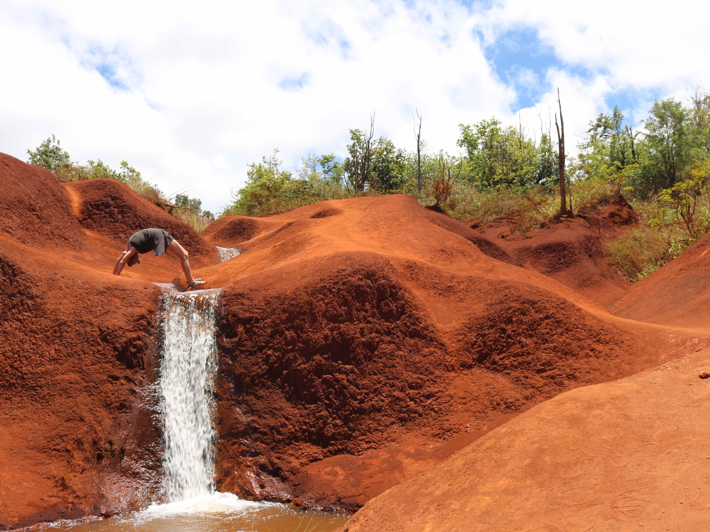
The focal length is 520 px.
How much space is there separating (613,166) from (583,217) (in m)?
6.78

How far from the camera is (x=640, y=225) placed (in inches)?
726

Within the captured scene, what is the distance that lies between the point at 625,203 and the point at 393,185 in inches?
512

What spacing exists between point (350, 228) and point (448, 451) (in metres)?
5.72

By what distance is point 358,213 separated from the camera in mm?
12250

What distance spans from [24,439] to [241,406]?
89.8 inches

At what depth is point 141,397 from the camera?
630 cm

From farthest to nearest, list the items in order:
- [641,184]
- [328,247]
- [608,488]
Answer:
[641,184] → [328,247] → [608,488]

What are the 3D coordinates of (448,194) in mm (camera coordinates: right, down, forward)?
(4018, -3041, 22164)

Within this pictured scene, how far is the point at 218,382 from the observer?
260 inches

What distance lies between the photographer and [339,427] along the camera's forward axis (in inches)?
247

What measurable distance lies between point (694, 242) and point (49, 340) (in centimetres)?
1403

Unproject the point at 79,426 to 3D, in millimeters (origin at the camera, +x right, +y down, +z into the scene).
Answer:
(-3032, 1769, 5847)

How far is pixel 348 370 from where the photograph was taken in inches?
258

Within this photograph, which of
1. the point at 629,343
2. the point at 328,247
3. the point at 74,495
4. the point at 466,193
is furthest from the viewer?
the point at 466,193

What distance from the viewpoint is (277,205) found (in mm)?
23827

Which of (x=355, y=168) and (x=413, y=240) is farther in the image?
(x=355, y=168)

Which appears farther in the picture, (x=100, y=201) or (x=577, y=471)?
(x=100, y=201)

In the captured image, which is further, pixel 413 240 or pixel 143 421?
pixel 413 240

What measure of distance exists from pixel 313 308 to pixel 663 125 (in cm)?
2657

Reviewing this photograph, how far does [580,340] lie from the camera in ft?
21.7

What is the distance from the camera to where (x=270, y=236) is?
1264cm

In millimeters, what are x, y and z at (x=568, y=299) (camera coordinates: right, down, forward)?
(3578, 562, 8633)
